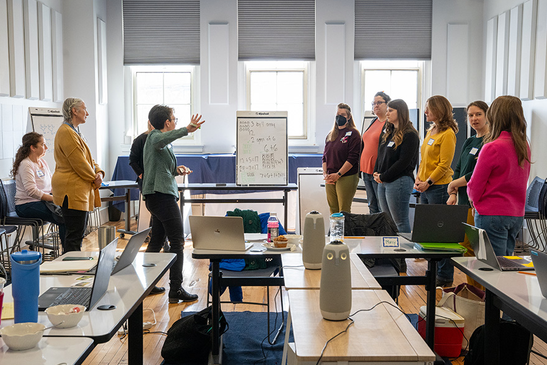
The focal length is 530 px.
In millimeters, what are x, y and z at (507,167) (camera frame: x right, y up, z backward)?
(1279, 85, -2892)

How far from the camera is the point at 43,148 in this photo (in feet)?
17.0

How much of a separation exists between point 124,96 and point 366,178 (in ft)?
14.6

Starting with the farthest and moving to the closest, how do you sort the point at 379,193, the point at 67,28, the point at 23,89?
the point at 67,28
the point at 23,89
the point at 379,193

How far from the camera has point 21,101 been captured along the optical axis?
19.5ft

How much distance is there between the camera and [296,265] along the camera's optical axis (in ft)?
8.07

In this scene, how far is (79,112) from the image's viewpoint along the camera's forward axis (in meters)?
3.93

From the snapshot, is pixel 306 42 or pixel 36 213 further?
pixel 306 42

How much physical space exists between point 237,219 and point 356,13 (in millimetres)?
5766

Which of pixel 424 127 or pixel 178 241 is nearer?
pixel 178 241

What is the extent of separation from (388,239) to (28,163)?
360 cm

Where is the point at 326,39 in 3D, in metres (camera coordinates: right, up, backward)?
(0.75, 2.05, -7.60)

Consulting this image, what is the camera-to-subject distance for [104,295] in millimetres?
1990

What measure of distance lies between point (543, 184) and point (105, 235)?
15.1 feet

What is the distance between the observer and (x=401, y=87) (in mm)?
7881

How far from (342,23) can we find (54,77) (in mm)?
3976

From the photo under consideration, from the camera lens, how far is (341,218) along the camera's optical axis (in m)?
3.38

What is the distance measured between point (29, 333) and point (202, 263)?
3.87 metres

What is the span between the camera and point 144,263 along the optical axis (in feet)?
8.26

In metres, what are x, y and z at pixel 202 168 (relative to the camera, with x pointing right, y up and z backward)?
(-0.96, 0.18, -7.22)

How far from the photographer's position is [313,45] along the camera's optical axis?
767cm

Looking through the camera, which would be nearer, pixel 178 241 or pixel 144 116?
pixel 178 241

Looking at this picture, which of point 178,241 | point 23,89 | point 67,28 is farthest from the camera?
point 67,28
